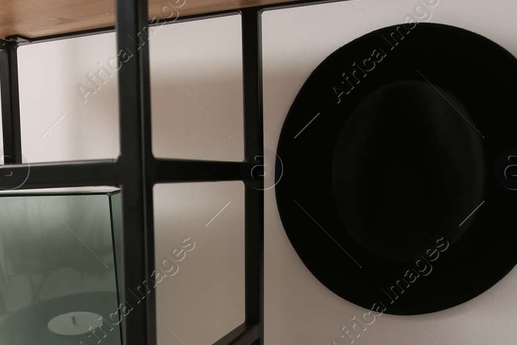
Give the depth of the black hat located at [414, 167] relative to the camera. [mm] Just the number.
971

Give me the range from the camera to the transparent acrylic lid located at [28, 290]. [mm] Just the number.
1140

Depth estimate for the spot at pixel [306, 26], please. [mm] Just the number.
1010

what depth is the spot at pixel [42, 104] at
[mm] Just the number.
1205

